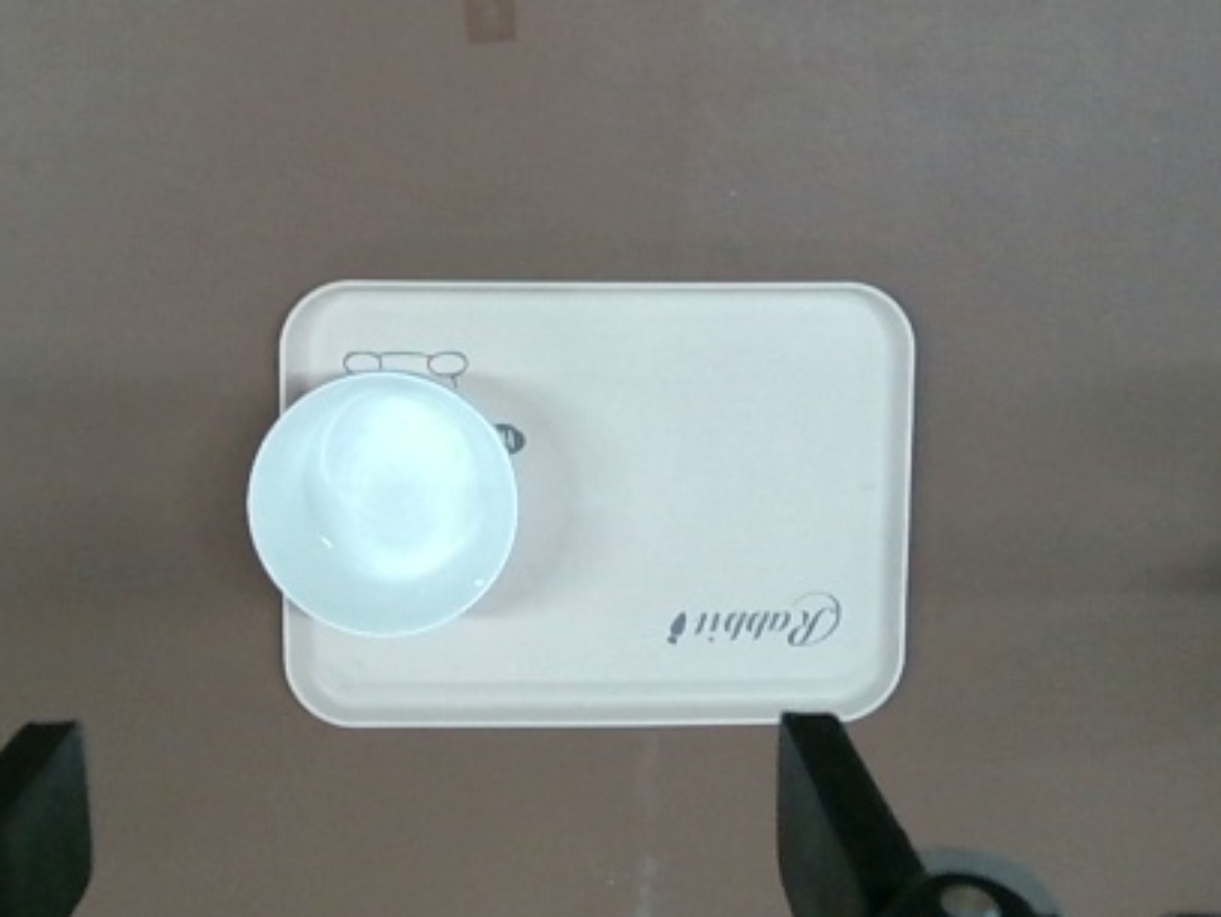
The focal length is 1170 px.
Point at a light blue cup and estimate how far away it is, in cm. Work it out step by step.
Location: (386, 479)
Endpoints: (248, 503), (515, 503)
Span in pixels = 515 - 248 = 267 px
True span ≈ 11.9 cm
Distance from the camera = focal length × true span / span in pixels = 1170 × 11.9 / 267 = 52.1 cm
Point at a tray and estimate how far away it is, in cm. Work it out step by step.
Location: (705, 437)
Endpoints: (596, 284), (596, 723)
Span in pixels = 723 - 284 = 439 px
True span ≈ 22.0 cm
Distance from the camera = focal length × true span / span in pixels = 1170 × 22.0 / 439 = 58.6 cm
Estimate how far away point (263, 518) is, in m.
0.52
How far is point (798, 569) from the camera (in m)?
0.58
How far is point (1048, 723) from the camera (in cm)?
58.9
